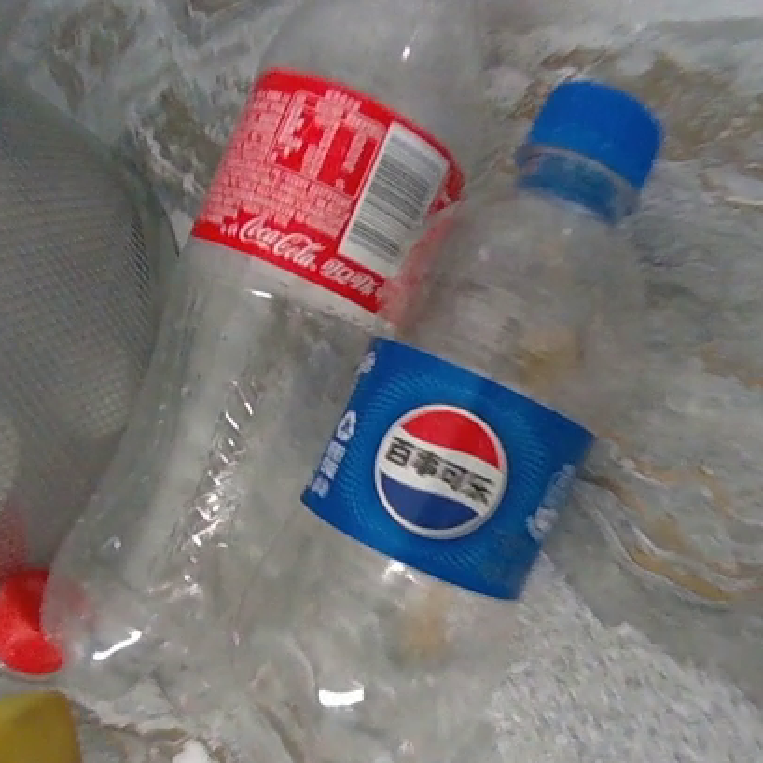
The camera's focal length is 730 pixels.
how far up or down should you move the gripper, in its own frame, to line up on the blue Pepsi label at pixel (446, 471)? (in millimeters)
5 mm up

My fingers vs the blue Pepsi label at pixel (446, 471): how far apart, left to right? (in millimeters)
4 mm right

